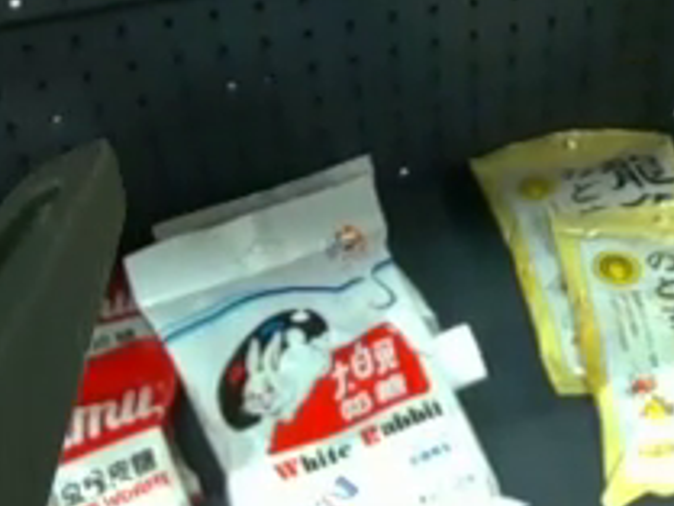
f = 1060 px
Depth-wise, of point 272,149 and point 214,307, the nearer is point 214,307.
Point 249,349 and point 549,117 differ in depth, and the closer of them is point 249,349.
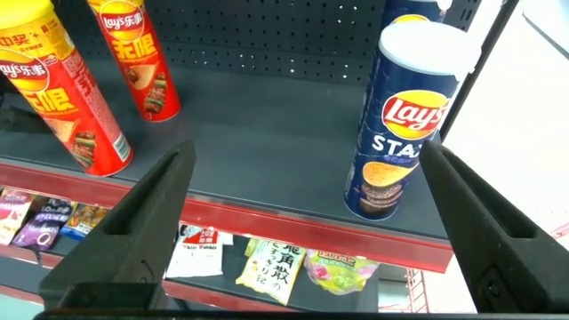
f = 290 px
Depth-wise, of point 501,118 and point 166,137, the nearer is point 166,137.
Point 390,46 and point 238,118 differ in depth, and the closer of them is point 390,46.
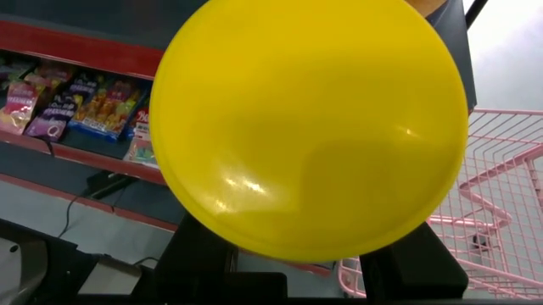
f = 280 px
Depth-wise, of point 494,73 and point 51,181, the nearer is point 51,181.
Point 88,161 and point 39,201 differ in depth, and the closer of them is point 88,161.
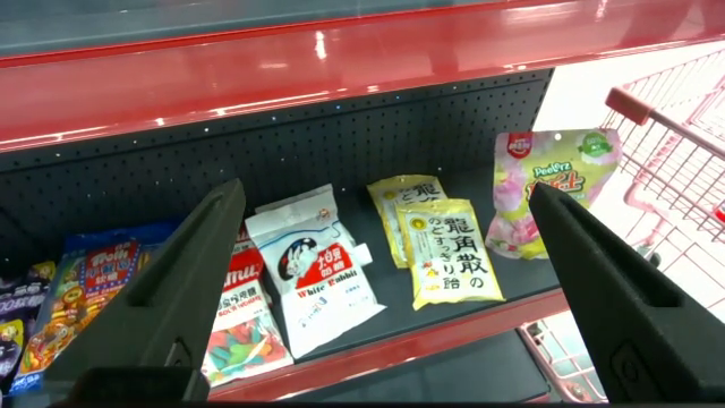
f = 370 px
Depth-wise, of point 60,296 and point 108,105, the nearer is point 108,105.
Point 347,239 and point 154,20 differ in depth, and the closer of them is point 154,20.
